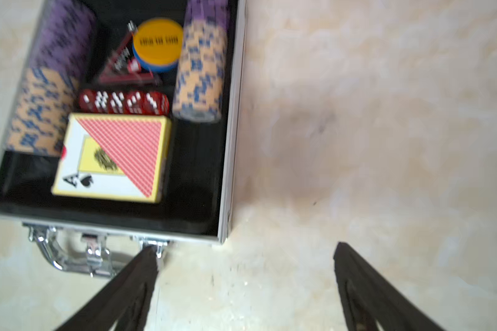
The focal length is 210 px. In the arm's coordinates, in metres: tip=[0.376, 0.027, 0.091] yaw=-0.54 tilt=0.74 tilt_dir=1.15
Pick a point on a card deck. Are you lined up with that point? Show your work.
Card deck: pixel (116, 155)
Going straight down, the gripper lands at: (250, 238)
Error right in the image ≈ -0.108 m
Error up in the image ≈ 0.060 m
Image right, in the arm's axes = (cos(yaw), sin(yaw)) = (cos(-0.54), sin(-0.54)) = (0.858, -0.514)
Image up, in the arm's axes = (-sin(yaw), cos(yaw)) = (0.514, 0.858)
Move = error right × image right + error up × image up = -0.108 × (0.858, -0.514) + 0.060 × (0.514, 0.858) = (-0.062, 0.107) m
Goal = tip + move = (0.376, 0.027) + (-0.062, 0.107) = (0.314, 0.134) m
Distance to move = √((-0.062)² + 0.107²) = 0.124 m
Lined up (within 0.02 m)? 0.124 ≥ 0.02, so no
